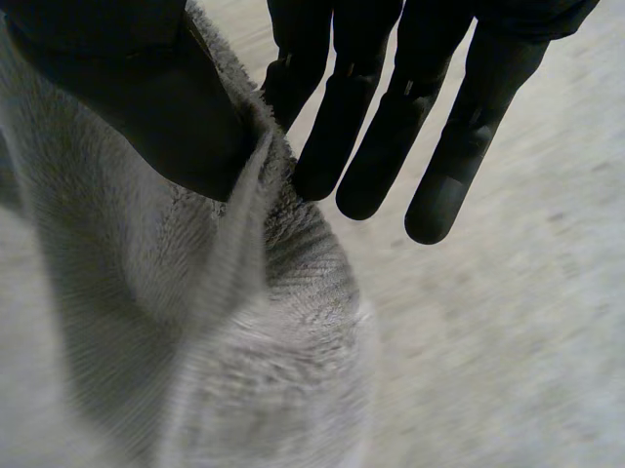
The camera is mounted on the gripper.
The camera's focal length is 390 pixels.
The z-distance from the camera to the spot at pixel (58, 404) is 44.9 cm.
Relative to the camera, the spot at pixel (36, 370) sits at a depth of 45.5 cm.
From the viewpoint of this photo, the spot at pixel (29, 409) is 44.4 cm away.
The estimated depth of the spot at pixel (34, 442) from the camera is 43.8 cm.
